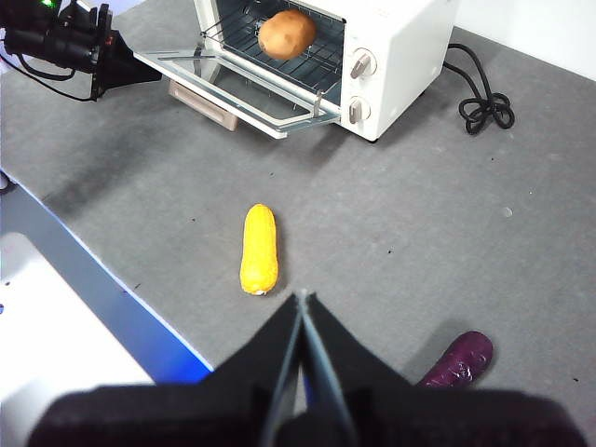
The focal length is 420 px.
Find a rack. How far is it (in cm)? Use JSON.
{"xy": [315, 70], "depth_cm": 66.0}
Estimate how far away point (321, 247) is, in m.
0.56
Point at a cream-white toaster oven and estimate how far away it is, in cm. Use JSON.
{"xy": [375, 55], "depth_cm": 52.1}
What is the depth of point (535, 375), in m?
0.47
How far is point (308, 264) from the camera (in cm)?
55.0
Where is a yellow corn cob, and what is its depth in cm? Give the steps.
Location: (259, 255)
Endpoints: (243, 249), (276, 249)
Apparent size = 276 - 243 = 33 px
Real size: about 4.1 cm
Depth = focal length * real size / apparent size = 420 * 4.1 / 33 = 52.2 cm
